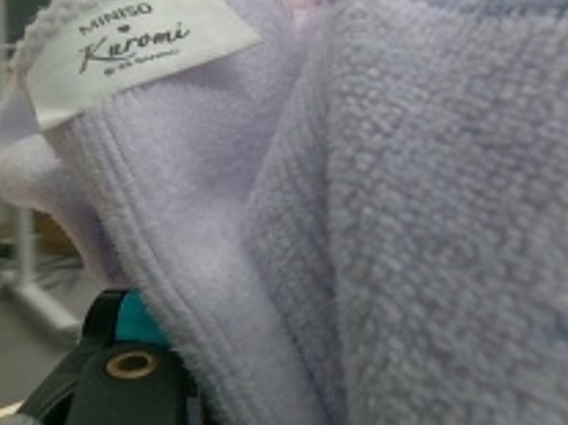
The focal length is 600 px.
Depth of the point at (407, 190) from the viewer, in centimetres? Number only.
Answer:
6.2
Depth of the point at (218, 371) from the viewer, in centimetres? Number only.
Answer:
7.5
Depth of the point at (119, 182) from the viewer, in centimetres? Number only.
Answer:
8.3
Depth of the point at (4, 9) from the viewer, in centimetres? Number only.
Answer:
172.1
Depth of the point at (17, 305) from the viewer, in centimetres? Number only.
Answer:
200.5
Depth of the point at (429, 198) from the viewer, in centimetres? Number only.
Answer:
6.1
